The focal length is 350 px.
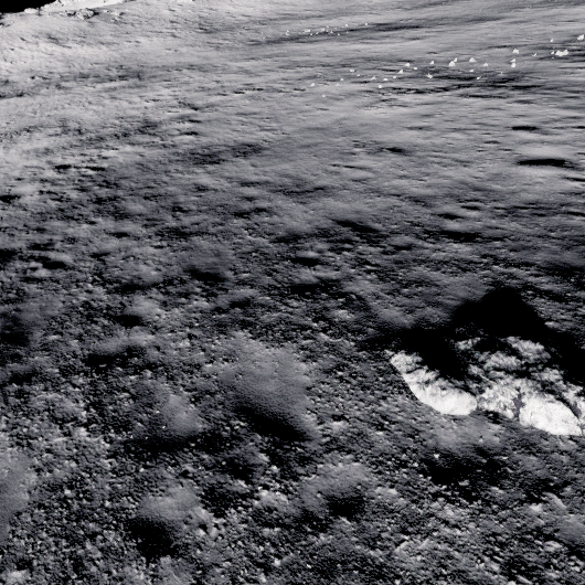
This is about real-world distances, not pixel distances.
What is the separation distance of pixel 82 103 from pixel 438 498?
30866 millimetres

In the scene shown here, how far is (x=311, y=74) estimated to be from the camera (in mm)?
23685

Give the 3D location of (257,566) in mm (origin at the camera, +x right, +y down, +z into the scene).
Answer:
(-388, 2966, 3991)

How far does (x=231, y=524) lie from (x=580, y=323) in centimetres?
630

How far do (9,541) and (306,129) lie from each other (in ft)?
53.3

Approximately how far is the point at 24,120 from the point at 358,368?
2859cm

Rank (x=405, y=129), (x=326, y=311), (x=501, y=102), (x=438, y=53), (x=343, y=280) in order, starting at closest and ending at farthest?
(x=326, y=311) < (x=343, y=280) < (x=405, y=129) < (x=501, y=102) < (x=438, y=53)

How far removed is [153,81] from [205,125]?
13.7 meters

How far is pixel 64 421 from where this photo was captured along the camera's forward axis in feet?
17.9

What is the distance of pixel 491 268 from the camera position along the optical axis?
762cm

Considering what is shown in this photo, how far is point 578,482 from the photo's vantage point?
4375mm

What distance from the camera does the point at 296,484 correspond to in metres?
4.60

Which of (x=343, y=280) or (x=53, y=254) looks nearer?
(x=343, y=280)

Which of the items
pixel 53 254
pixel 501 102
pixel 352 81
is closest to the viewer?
pixel 53 254

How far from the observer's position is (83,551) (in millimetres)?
4150

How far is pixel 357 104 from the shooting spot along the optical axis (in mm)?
17916

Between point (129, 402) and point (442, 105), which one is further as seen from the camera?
point (442, 105)

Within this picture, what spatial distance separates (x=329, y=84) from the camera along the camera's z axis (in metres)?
21.4

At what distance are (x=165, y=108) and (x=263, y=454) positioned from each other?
74.2ft

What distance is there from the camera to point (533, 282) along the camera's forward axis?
23.6 ft

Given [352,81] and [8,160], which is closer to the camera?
[8,160]

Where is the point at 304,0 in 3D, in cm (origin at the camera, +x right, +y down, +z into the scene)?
(195, -5007, 5801)

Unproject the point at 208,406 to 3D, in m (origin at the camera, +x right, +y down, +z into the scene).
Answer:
(-1.32, 1.76, 5.53)
